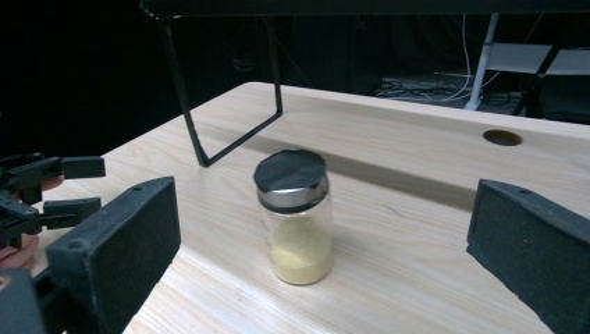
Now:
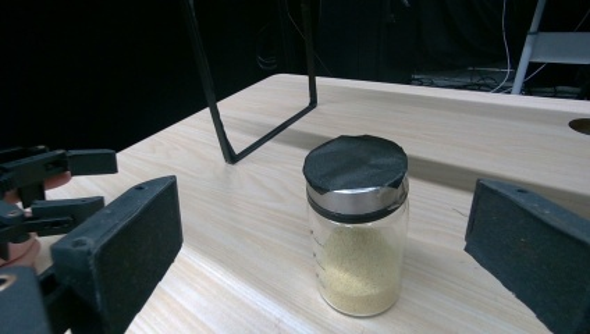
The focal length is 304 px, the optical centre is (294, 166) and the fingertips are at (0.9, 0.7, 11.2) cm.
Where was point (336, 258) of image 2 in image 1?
[283, 241]
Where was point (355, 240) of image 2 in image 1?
[297, 227]
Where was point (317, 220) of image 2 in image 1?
[266, 212]
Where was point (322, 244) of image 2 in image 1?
[271, 231]
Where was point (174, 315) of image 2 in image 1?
[157, 289]
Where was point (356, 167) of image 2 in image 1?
[289, 174]
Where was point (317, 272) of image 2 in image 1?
[269, 252]
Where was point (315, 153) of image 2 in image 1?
[263, 163]
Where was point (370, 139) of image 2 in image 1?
[303, 153]
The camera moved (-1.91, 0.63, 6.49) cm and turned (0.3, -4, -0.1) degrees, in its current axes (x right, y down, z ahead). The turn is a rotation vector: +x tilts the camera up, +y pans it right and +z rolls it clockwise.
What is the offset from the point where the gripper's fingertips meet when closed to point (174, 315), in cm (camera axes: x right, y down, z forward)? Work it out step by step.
Match in image 1: (157, 289)
Lens distortion: small
Without the rotation = (157, 289) rotated by (-0.3, 4, 0.1) degrees = (181, 287)
Shift in y = 287 - 315 = -28 px
Pixels from centre = 287 - 166 = 121 px
Depth = (focal length * move down - pixels from centre * move ahead) / shift = (304 * 0.63 - 121 * 6.49) / (-28) = (191.52 - 785.29) / (-28) = -593.77 / (-28) = 21.2 cm
Right of the camera = (x - centre x) * depth / focal length = (174 - 294) * 21.2 / 304 = -8.4 cm
Down from the camera = (y - centre y) * depth / focal length = (315 - 166) * 21.2 / 304 = 10.4 cm
Offset = (right, down, depth) - fingertips = (-8.4, 10.4, 21.2) - (0.9, 0.7, 11.2) = (-9.3, 9.7, 10.0) cm
Would the fingertips close on that exact spot? no
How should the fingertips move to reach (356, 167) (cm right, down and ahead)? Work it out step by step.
Match in image 1: (289, 174)
Lens distortion: small
Without the rotation = (289, 174) rotated by (-0.3, 4, 0.1) degrees = (310, 176)
Shift in x = 310 - 356 = -46 px
Pixels from centre = 310 - 294 = 16 px
Depth = (focal length * move right - pixels from centre * move ahead) / shift = (304 * (-1.91) - 16 * 6.49) / (-46) = (-580.64 - 103.84) / (-46) = -684.48 / (-46) = 14.9 cm
Right of the camera = (x - centre x) * depth / focal length = (356 - 294) * 14.9 / 304 = 3.0 cm
Down from the camera = (y - centre y) * depth / focal length = (167 - 166) * 14.9 / 304 = 0.0 cm
Offset = (right, down, depth) - fingertips = (3.0, 0.0, 14.9) - (0.9, 0.7, 11.2) = (2.1, -0.7, 3.7) cm
Would the fingertips close on that exact spot? no
